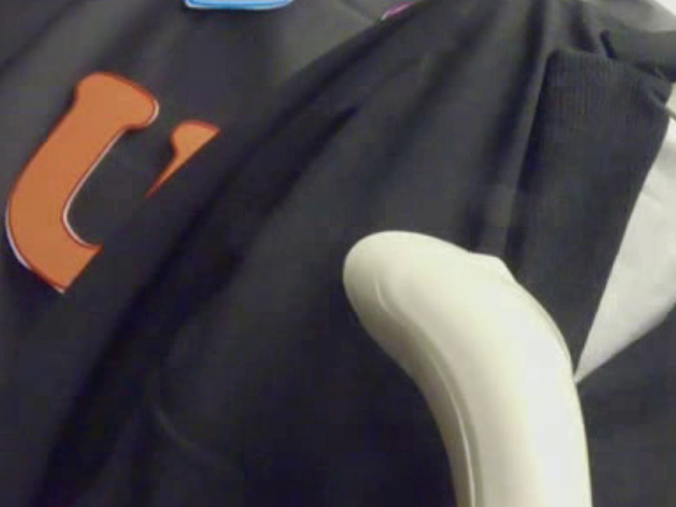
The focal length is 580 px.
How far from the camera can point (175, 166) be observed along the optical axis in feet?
2.408

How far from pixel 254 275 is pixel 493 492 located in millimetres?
150

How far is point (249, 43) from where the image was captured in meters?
0.804

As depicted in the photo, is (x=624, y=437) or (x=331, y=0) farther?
(x=331, y=0)

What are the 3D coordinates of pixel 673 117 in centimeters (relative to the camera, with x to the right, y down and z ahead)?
(18.1, -10.3, 29.1)

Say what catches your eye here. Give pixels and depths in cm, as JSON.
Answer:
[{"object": "dark jacket", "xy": [245, 455], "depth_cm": 20.7}, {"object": "garment steamer", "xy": [509, 490], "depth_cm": 10.2}]

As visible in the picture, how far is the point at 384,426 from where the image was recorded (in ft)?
0.661

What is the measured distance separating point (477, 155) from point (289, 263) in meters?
0.099

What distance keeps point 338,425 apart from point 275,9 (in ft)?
2.648

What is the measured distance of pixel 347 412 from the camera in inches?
8.11

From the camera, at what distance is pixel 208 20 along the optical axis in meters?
0.811

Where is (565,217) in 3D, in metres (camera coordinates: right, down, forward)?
(0.097, -0.021, 0.239)

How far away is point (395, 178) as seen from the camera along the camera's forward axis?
246 millimetres

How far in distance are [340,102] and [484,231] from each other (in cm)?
10.3

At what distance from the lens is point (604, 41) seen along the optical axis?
289mm

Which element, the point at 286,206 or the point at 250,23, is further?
the point at 250,23

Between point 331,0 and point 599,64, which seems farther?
point 331,0

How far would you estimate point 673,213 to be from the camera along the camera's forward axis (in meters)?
0.265
